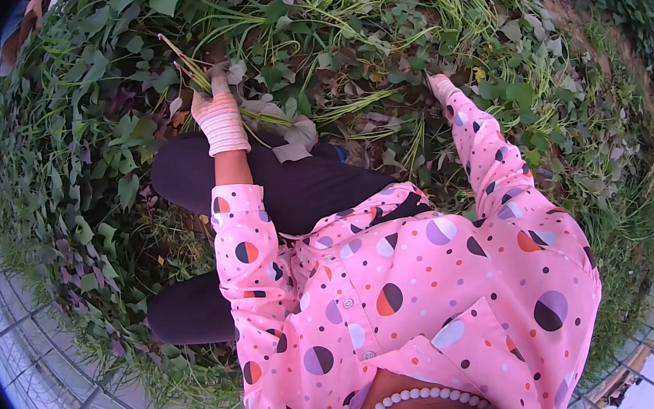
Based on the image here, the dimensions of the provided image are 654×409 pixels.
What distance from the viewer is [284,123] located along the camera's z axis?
1.508 ft

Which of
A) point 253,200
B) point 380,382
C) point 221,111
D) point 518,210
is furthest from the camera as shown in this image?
point 253,200

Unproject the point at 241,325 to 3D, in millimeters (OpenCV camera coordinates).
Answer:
(-118, 163, 298)

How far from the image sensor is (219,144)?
0.300m

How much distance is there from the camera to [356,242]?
0.300 meters

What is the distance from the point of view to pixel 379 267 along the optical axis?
0.831ft

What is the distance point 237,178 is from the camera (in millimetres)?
320

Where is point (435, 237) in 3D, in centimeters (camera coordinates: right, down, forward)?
(10.8, 3.3, 23.2)

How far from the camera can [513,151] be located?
341mm

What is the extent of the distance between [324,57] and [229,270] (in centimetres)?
51.7

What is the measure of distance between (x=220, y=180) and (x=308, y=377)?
264 mm

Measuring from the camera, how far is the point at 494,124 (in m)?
0.380

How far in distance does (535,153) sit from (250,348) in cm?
80.1

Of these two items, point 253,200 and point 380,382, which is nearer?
point 380,382

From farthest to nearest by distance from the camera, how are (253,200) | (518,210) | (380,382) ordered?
1. (253,200)
2. (518,210)
3. (380,382)

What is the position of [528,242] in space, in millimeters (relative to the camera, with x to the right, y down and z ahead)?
(175, 33, 165)

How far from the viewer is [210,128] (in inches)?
11.55

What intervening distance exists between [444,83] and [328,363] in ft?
1.815

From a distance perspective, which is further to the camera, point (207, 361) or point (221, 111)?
point (207, 361)

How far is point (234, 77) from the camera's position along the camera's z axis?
1.049 ft

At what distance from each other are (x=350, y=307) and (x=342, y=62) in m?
0.457

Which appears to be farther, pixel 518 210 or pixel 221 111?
pixel 221 111

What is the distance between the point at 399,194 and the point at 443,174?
29.3 cm
